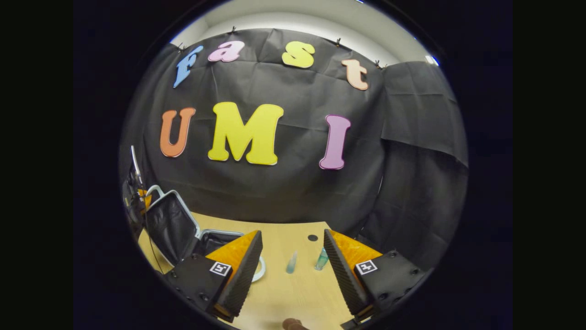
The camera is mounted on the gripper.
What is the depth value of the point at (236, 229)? 25.3 in.
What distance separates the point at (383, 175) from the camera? 34.3 in.
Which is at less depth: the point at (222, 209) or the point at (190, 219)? The point at (190, 219).
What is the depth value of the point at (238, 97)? 24.1 in.
